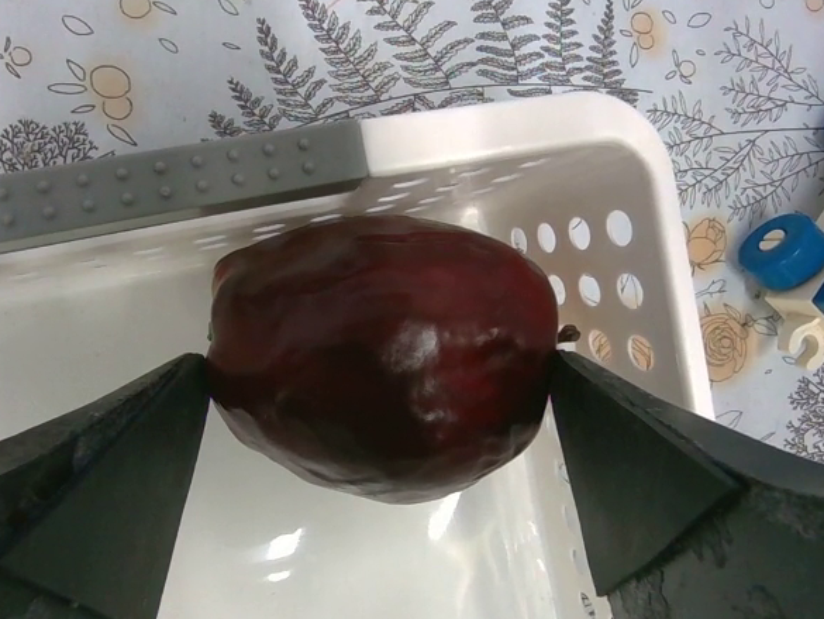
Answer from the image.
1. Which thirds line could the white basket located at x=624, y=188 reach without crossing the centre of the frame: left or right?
right
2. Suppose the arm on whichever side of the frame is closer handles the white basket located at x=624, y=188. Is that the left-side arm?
no
